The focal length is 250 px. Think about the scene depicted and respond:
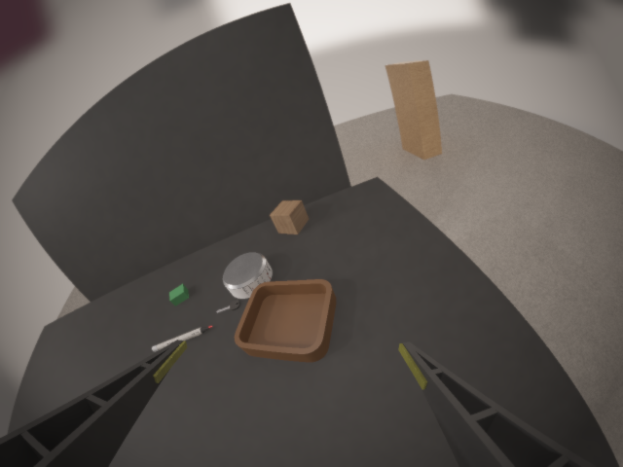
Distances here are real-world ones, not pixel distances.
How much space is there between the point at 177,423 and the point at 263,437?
13.8 cm

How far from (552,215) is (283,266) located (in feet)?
6.668

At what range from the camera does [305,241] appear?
1.535ft

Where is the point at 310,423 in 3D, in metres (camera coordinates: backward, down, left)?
(-0.213, 0.206, 0.002)

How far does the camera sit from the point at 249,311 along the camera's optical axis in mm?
340

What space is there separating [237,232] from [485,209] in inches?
68.16

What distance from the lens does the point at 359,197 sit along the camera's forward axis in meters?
0.530

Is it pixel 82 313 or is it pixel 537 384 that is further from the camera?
pixel 82 313

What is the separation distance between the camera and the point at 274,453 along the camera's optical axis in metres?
0.190

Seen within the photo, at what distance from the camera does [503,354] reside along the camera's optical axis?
19.2 cm

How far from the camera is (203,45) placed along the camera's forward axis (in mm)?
556

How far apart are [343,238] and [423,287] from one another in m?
0.176

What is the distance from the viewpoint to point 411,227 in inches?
15.90

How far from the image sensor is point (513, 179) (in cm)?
168.1

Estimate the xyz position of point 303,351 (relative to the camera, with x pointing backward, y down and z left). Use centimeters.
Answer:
(-26.2, 13.6, 1.0)

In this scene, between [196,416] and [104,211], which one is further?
[104,211]

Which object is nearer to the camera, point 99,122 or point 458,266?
point 458,266
